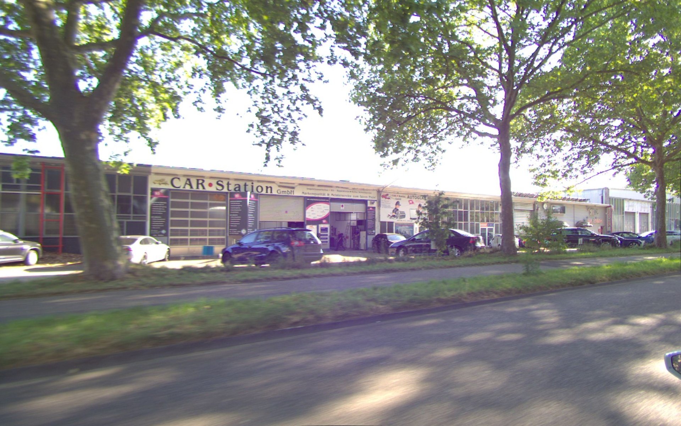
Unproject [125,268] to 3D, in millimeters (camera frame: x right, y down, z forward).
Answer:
(-5073, 1193, 8140)

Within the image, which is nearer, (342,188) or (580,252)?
(580,252)

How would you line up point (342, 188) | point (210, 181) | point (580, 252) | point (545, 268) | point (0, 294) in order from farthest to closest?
point (342, 188)
point (210, 181)
point (580, 252)
point (545, 268)
point (0, 294)

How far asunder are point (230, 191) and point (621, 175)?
34.9 meters

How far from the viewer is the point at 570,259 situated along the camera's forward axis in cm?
1369

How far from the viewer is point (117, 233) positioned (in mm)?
8135

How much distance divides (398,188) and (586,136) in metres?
14.1

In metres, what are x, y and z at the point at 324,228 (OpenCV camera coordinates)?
(-1.46, 0.97, 27.02)

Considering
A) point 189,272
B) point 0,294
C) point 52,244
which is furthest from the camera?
point 52,244

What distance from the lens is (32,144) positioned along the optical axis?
11961 mm

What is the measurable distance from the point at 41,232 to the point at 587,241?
3037cm

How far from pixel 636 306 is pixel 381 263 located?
6495 millimetres

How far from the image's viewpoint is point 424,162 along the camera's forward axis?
20611 mm

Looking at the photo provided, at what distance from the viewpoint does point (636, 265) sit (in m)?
11.5

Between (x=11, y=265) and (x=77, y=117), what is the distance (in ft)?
46.7

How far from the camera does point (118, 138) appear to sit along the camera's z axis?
12.8 meters

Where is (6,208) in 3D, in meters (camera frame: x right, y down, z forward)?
(-17.31, -0.33, 17.96)

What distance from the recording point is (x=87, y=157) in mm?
7621

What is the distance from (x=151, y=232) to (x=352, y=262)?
15046 mm

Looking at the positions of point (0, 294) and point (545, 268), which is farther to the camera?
point (545, 268)

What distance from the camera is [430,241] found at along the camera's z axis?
567 inches

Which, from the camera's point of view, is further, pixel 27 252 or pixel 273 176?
pixel 273 176

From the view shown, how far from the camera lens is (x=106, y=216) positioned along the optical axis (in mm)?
7864
